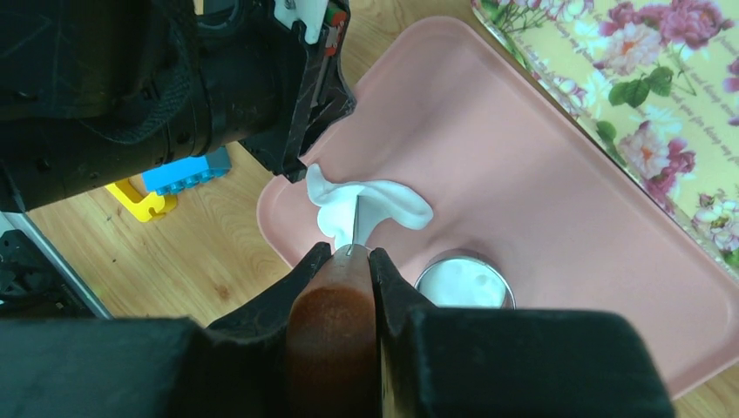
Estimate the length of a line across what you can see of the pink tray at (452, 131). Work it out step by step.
Actual size ≈ 30.8 cm
Opposite edges: (361, 81), (687, 390)
Apparent size = √((687 - 361)² + (390 - 81)²) = 449 px
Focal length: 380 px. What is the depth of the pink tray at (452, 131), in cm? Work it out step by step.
Distance from the camera = focal length × actual size / apparent size = 380 × 30.8 / 449 = 26.1 cm
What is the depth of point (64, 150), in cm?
11.3
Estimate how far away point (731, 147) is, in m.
0.226
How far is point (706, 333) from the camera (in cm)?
24.2
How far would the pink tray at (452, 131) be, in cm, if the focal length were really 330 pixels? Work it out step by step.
Distance from the camera = focal length × actual size / apparent size = 330 × 30.8 / 449 = 22.6 cm
